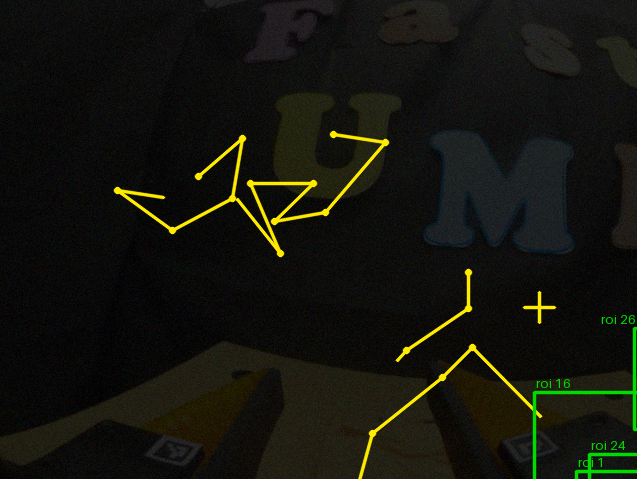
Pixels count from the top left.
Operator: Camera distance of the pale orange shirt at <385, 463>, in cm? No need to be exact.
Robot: 38
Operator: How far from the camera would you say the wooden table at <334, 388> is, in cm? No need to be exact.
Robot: 65
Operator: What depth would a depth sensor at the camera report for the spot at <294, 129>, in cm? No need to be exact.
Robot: 85
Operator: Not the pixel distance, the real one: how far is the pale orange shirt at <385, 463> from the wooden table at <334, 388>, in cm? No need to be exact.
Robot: 28
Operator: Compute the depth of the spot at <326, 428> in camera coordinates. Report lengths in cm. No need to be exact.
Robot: 49
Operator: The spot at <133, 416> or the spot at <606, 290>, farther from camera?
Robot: spot at <606, 290>
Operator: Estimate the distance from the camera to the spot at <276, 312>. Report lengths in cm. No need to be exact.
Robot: 82
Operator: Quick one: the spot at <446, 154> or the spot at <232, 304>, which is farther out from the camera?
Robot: spot at <232, 304>
